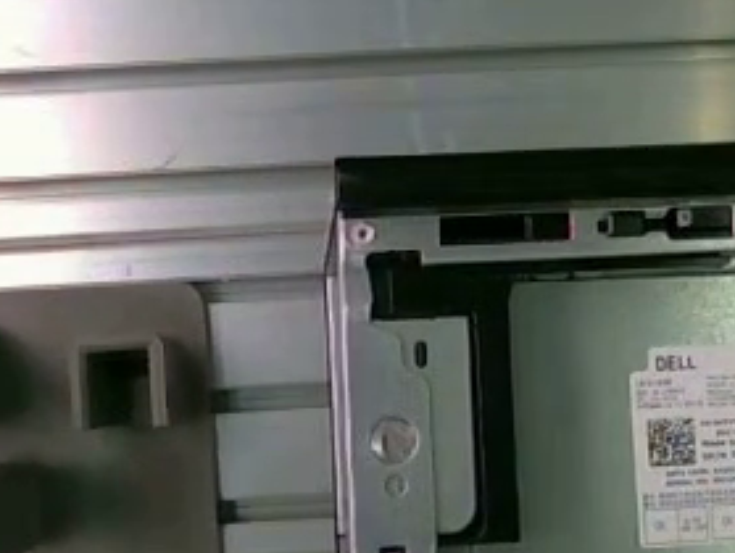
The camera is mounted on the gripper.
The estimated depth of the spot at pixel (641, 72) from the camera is 0.39 meters.
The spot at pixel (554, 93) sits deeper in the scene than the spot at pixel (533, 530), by 0.17 meters.
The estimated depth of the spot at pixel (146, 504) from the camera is 0.36 meters.
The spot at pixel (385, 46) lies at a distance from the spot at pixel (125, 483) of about 0.18 meters.
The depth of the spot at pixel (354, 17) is 0.39 meters.
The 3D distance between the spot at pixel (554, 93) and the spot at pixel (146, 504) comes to 0.21 meters.
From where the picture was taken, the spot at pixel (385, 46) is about 0.39 meters away.
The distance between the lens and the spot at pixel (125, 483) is 0.36 meters.
